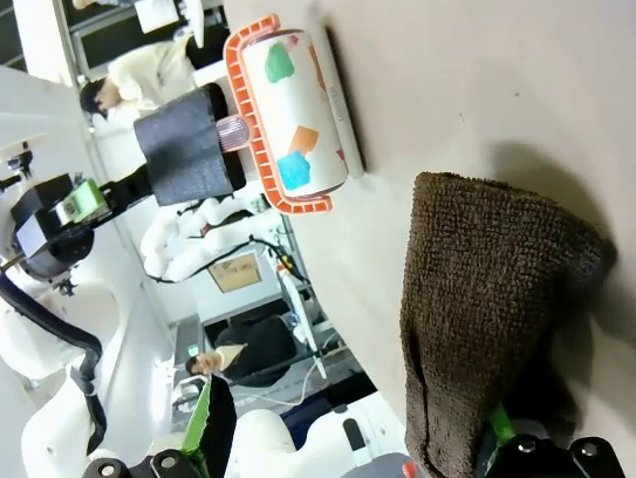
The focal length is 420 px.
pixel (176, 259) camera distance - 85 in
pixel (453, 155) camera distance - 7 in
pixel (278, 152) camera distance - 11 in
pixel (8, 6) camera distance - 171 in
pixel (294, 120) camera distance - 10 in
